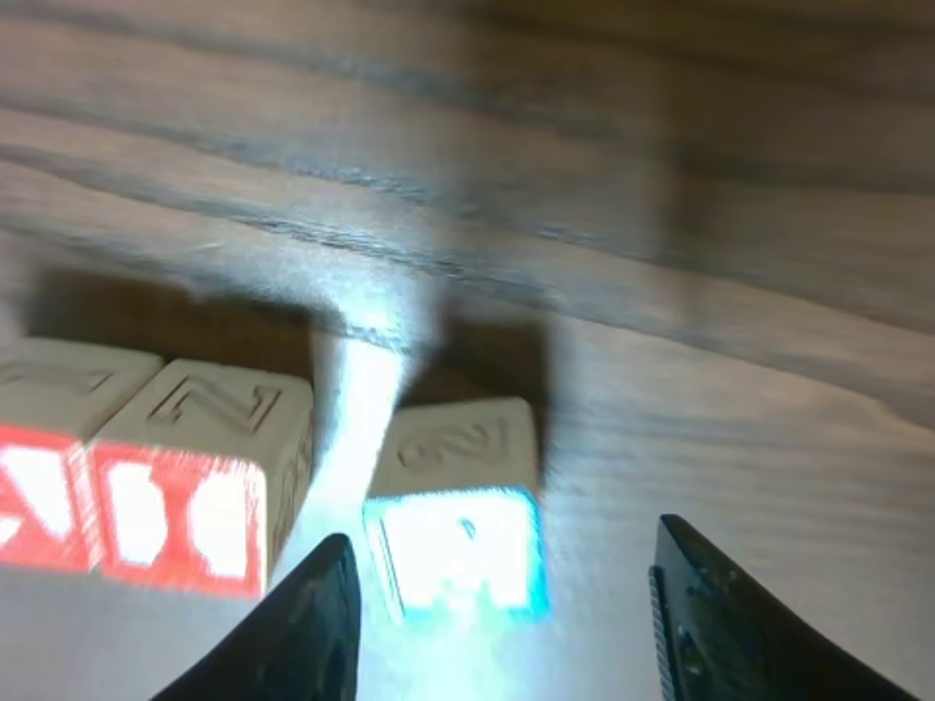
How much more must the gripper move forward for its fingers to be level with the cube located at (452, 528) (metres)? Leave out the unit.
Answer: 0.013
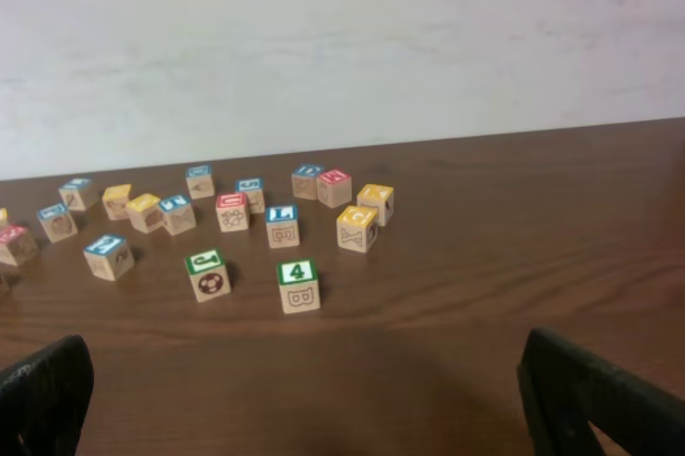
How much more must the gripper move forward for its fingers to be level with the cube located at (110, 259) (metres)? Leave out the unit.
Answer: 0.267
